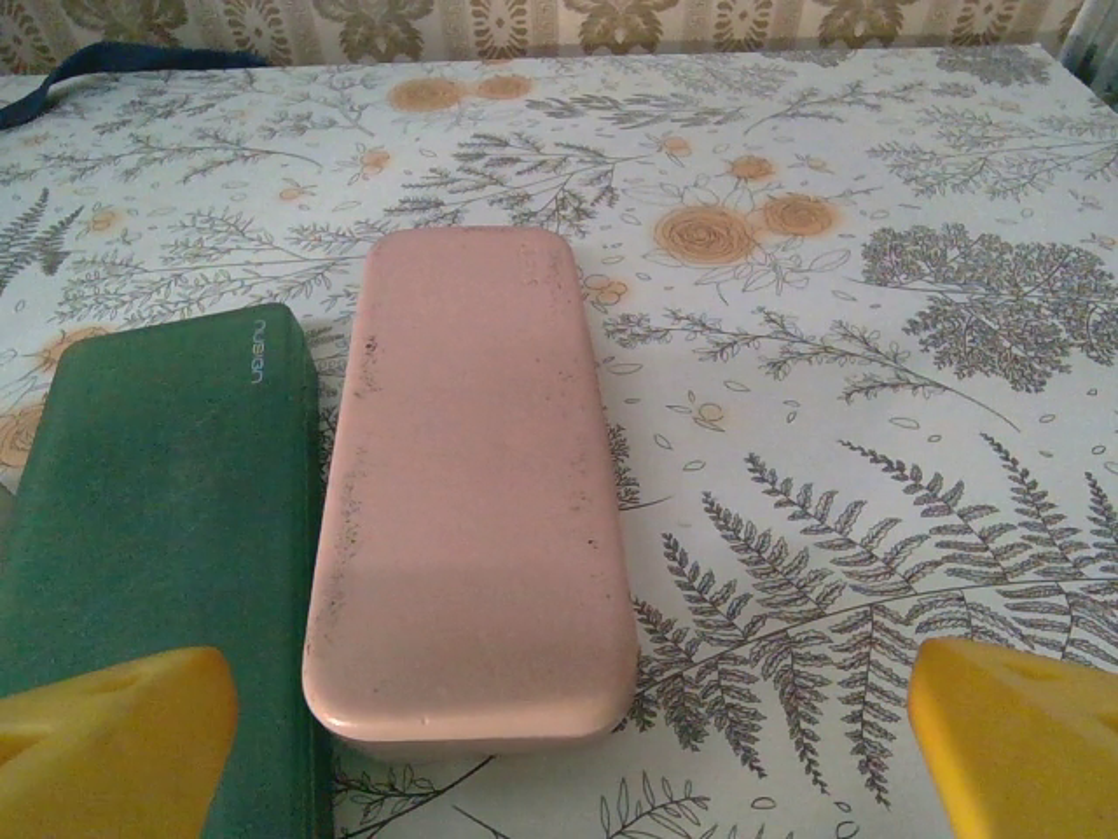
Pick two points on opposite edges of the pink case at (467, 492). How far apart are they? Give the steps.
Real size ≈ 6.7 cm
Edge pixels: (327, 492), (614, 492)
Apparent size = 614 - 327 = 287 px
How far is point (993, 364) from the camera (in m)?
0.22
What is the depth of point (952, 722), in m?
0.09
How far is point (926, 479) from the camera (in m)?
0.19
